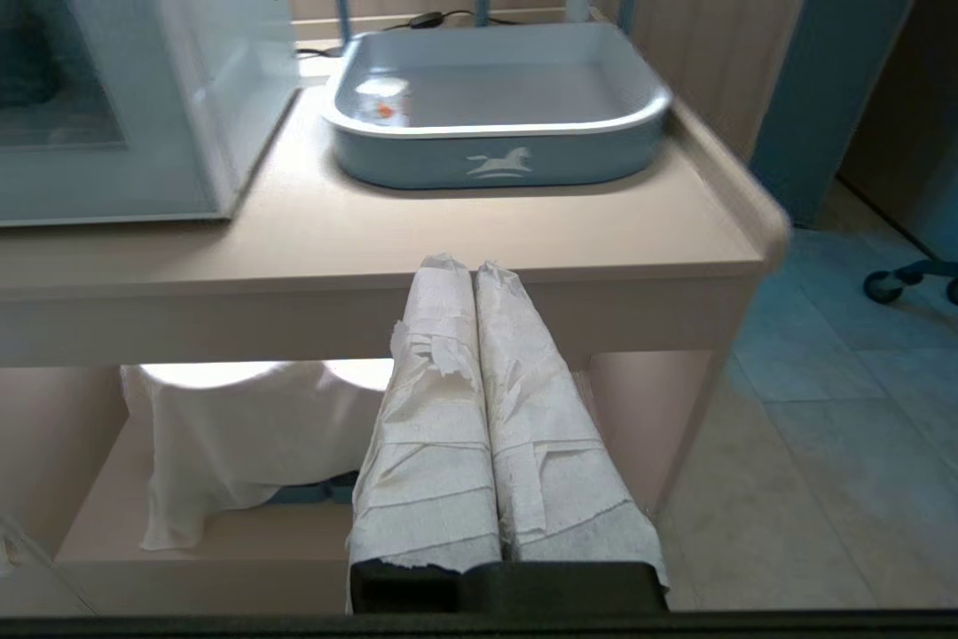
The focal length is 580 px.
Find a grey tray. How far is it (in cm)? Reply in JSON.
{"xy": [539, 100], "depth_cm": 69.7}
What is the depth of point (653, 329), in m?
0.496
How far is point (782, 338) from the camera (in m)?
1.568
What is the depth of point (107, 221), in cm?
50.8
